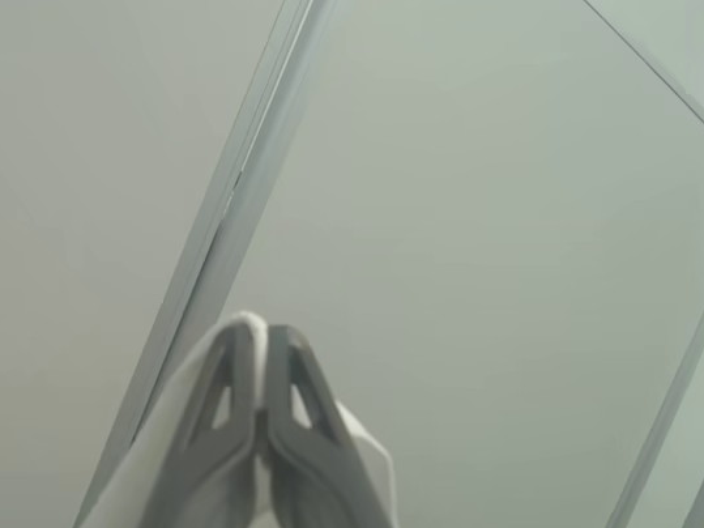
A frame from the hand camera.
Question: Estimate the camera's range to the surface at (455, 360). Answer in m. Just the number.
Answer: 0.930

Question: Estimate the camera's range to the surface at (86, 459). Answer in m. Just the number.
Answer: 0.645

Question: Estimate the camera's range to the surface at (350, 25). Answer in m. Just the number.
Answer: 0.711

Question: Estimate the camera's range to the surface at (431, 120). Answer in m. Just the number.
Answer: 0.807

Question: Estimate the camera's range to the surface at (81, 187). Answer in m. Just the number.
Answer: 0.591

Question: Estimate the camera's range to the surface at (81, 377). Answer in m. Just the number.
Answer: 0.625

